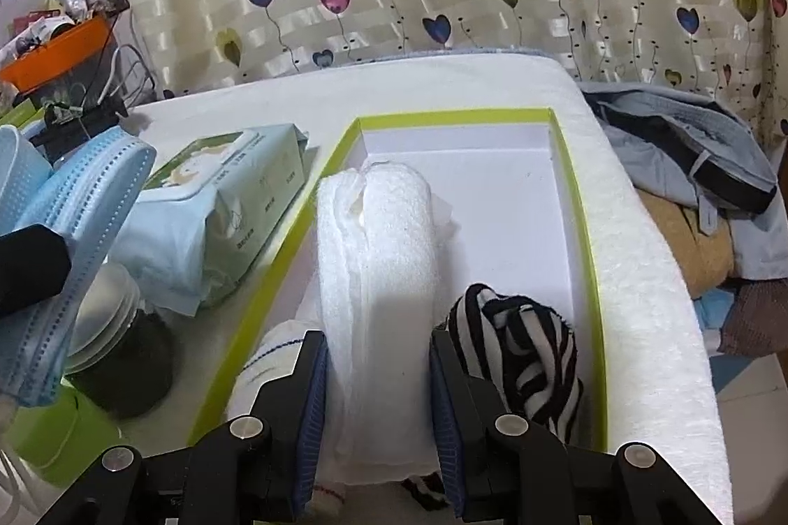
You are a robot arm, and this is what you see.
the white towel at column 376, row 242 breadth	3 cm
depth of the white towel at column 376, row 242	13 cm
